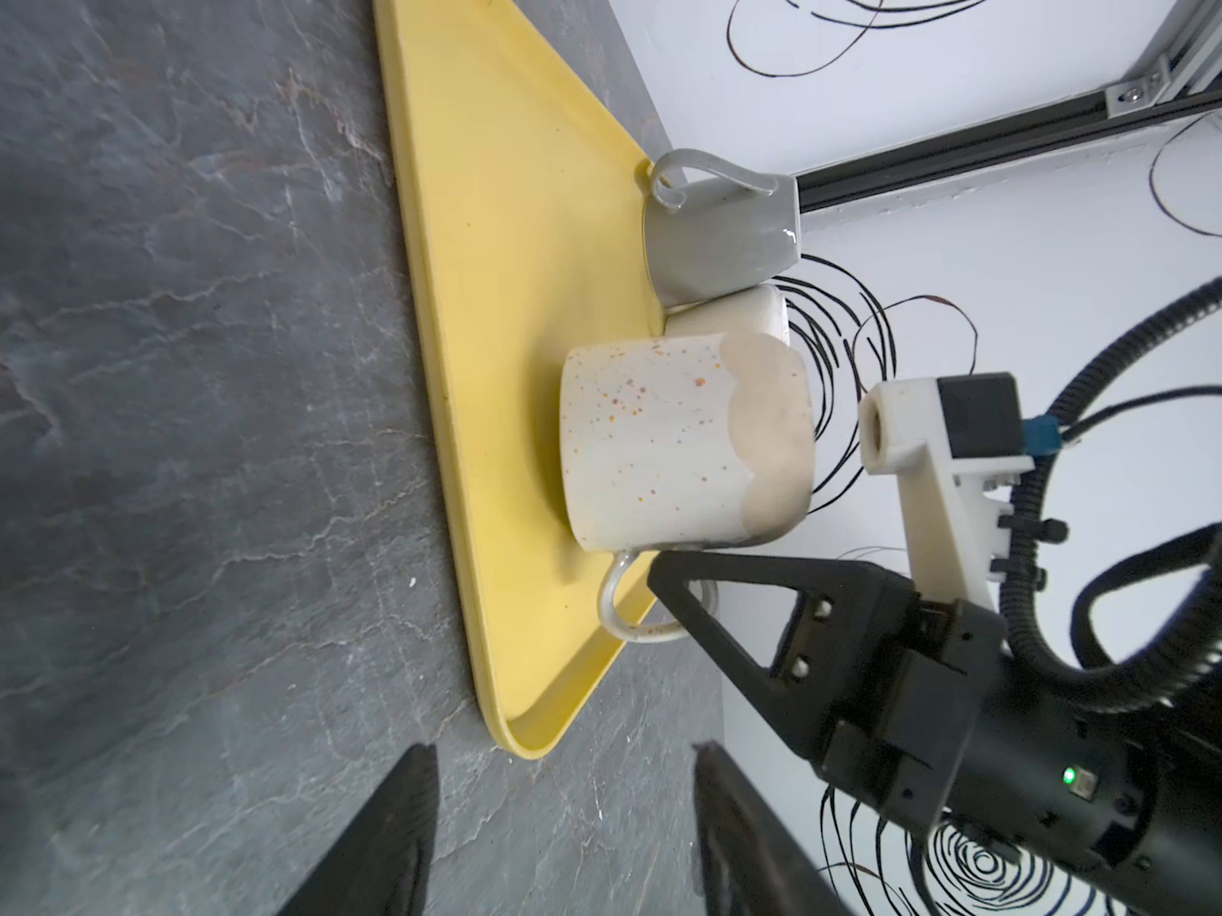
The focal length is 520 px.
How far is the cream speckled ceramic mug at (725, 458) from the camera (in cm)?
19.9
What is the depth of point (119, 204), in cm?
9.7
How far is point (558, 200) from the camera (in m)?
0.256
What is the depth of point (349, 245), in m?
0.145
